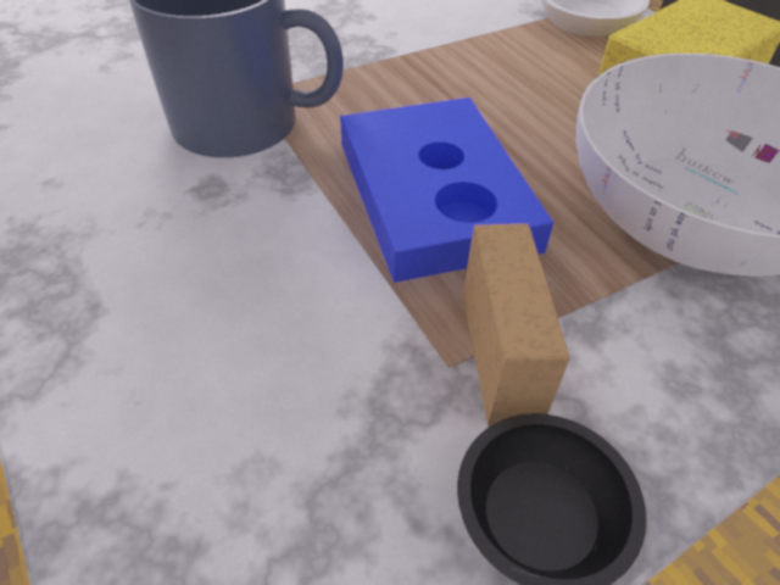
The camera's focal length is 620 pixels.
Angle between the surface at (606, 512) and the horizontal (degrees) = 58
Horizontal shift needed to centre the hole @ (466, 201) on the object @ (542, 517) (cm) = 15.5
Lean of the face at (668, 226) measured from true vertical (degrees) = 9
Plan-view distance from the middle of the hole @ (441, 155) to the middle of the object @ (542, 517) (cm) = 19.5
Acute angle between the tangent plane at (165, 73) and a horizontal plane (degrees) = 89
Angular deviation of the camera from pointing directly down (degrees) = 41
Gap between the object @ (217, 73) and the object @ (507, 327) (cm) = 14.9
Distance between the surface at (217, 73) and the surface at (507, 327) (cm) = 21.3
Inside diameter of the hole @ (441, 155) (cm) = 2.6
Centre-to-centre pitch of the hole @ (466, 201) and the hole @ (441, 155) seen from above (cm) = 4.0
